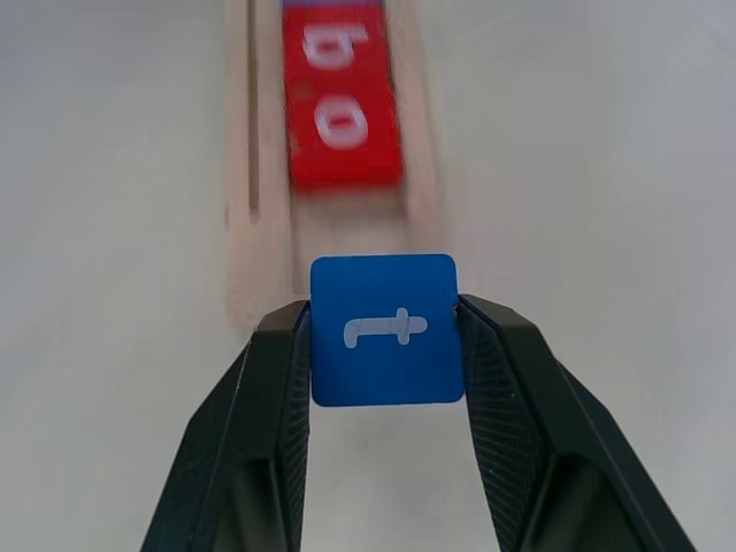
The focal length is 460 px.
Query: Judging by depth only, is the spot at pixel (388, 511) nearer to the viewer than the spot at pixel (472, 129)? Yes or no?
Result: yes
